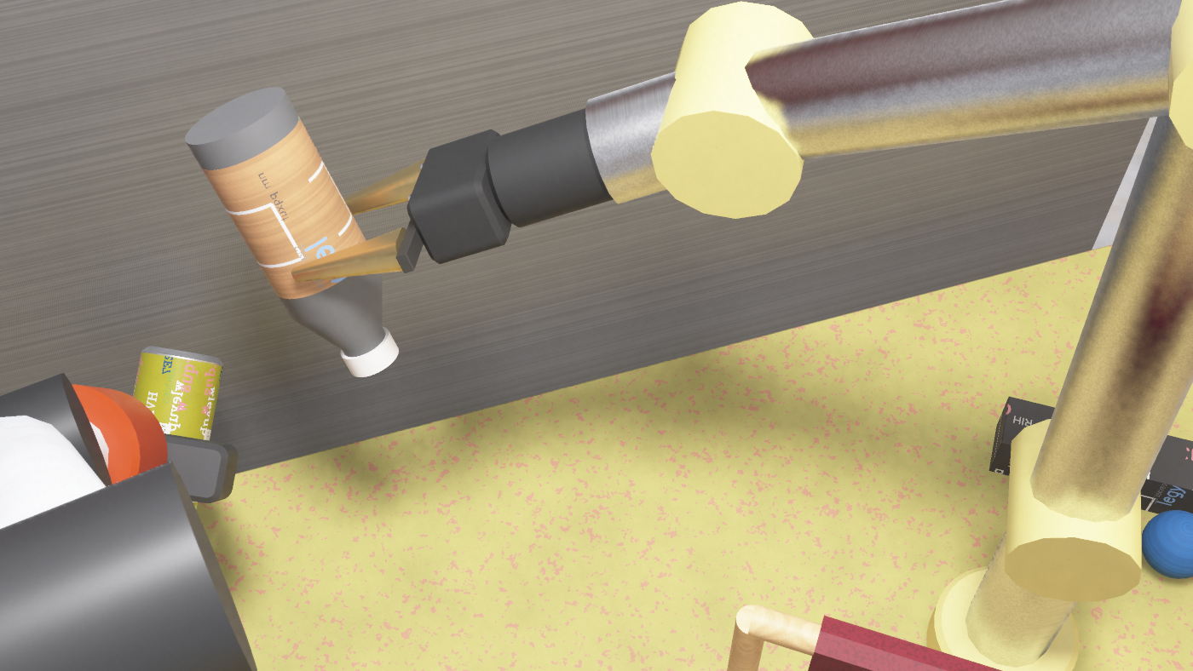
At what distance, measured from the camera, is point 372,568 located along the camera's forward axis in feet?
3.149

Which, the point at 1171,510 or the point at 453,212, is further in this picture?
the point at 1171,510

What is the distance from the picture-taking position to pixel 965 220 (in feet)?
3.704

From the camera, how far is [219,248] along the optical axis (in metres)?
0.892

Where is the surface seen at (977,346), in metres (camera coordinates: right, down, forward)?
(0.301, 0.009, 1.071)

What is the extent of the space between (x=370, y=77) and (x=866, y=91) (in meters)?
0.349

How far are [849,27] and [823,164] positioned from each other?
0.132 m

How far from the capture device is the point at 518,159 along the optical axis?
67.2cm

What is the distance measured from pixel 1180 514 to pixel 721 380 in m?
0.340

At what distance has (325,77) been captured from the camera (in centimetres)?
80.7

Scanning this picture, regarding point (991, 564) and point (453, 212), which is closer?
point (453, 212)

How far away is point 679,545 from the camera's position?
3.178 feet

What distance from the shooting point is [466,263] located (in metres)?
0.979

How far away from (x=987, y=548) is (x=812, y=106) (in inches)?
18.83

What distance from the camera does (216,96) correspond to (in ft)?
2.606

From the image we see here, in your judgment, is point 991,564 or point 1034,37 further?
point 991,564

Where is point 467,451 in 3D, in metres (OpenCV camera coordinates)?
(-0.097, 0.087, 1.017)
